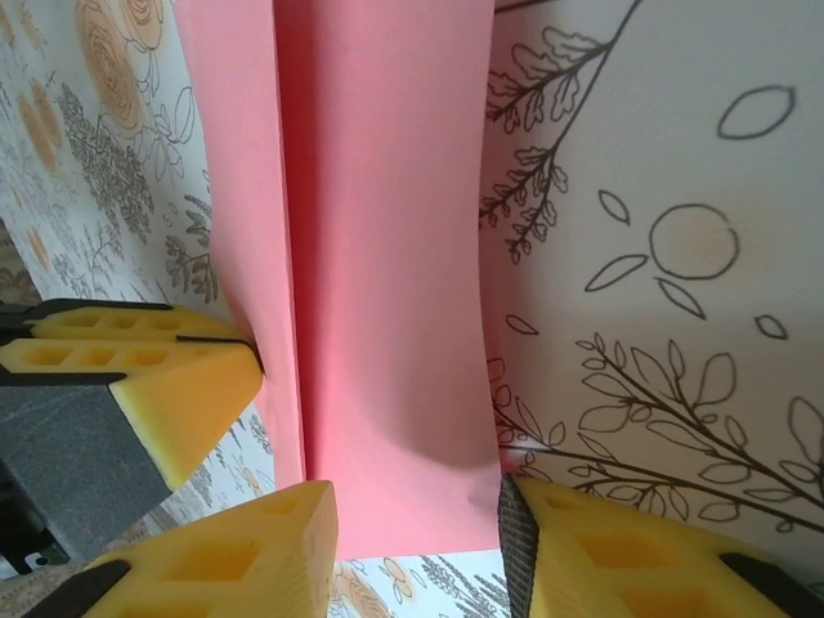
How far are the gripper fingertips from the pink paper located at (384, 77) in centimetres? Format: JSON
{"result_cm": 7.3}
